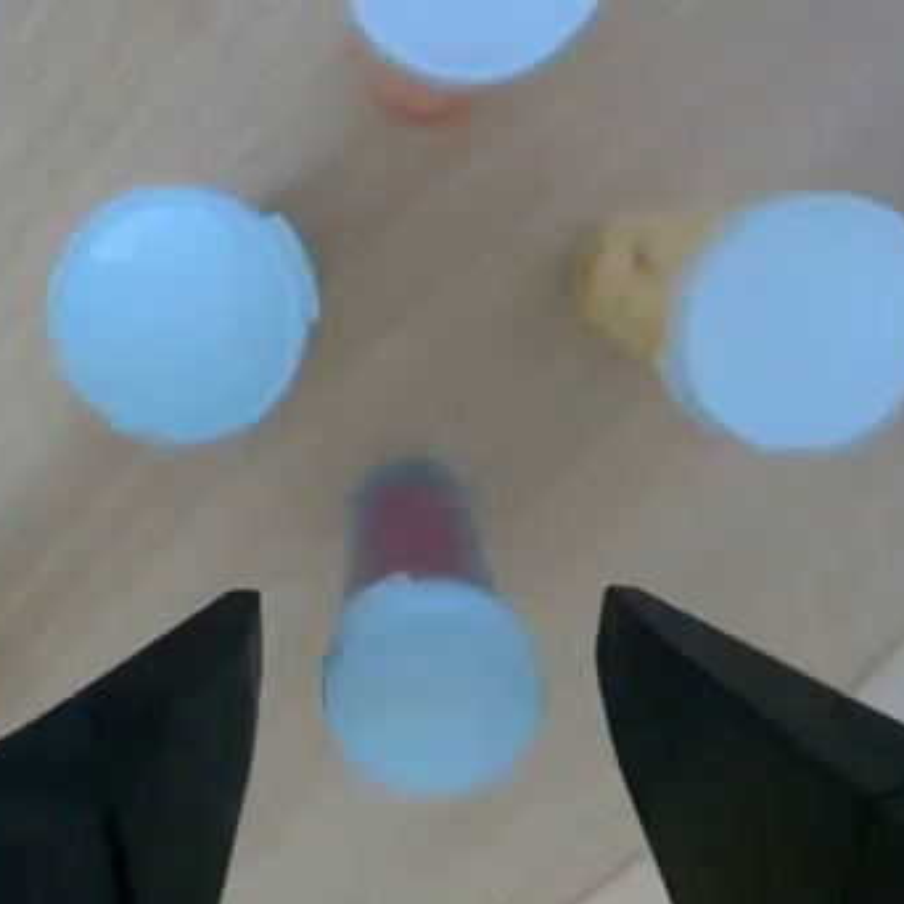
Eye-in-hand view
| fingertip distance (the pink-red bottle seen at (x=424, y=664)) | 0.012m. |
